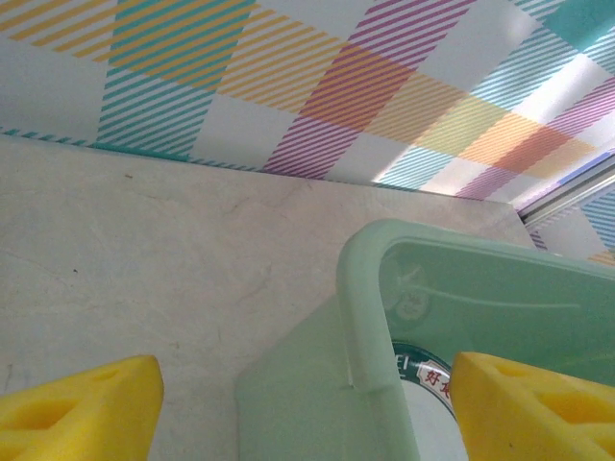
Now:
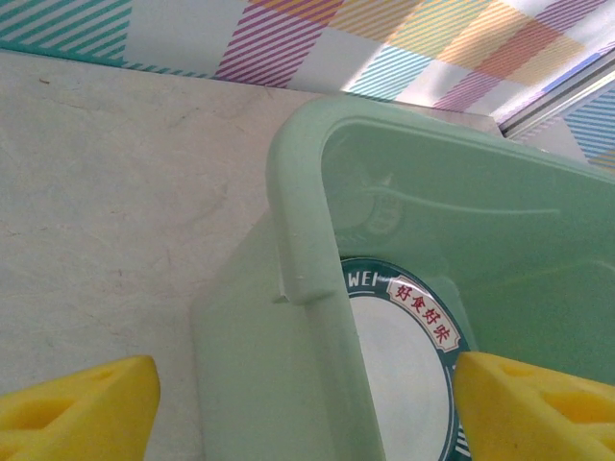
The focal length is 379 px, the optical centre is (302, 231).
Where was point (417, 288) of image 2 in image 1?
[446, 374]
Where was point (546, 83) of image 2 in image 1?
[561, 176]
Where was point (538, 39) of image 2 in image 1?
[550, 142]
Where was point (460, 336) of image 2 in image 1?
hidden
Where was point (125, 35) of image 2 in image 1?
[195, 137]
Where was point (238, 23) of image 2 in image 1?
[288, 129]
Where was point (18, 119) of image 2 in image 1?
[106, 207]
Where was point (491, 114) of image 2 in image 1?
[510, 202]
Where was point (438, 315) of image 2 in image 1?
hidden
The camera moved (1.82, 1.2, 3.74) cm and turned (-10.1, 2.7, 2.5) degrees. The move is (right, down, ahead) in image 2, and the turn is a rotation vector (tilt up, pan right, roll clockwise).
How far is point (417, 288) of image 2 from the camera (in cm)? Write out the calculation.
Match in image 1: (446, 374)
Lens distortion: small
Without the rotation = (446, 374) rotated by (10.1, -2.7, -2.5) degrees = (424, 295)
Shift in x = 424 - 417 = 7 px, too small to triangulate
Estimated depth ≈ 30.2 cm
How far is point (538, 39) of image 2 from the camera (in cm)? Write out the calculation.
Match in image 1: (550, 142)
Lens distortion: small
Without the rotation = (550, 142) rotated by (10.1, -2.7, -2.5) degrees = (534, 61)
Shift in y = 61 - 39 = 22 px
Pixels from centre = 61 - 231 = -170 px
Depth = (focal length · move down - pixels from centre · move ahead) / shift = (379 · 1.2 - (-170) · 3.74) / 22 = (454.8 - (-635.8)) / 22 = 1090.6 / 22 = 49.6 cm
